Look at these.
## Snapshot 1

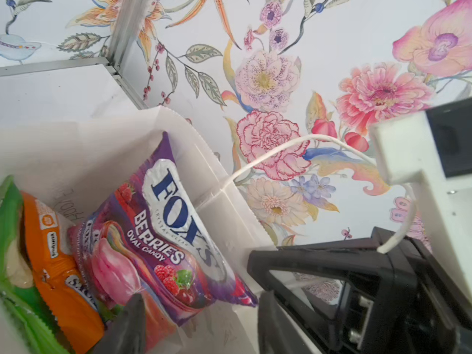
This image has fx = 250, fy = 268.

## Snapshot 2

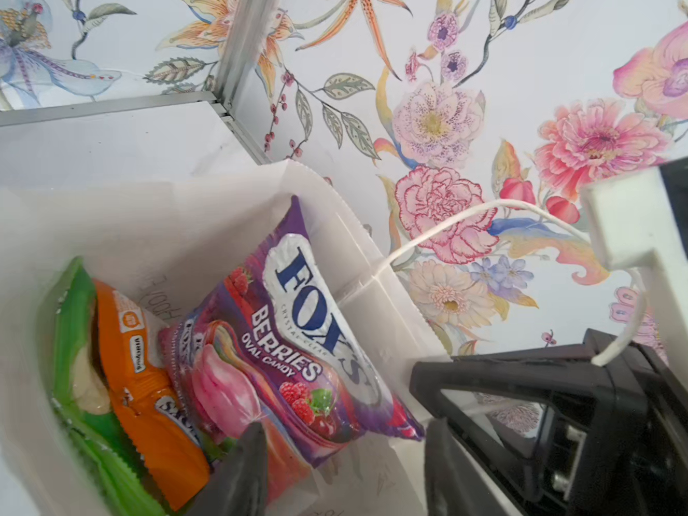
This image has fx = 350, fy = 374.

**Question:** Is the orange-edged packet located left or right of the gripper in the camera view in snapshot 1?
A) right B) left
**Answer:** B)

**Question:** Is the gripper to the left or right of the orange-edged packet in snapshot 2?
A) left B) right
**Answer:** B)

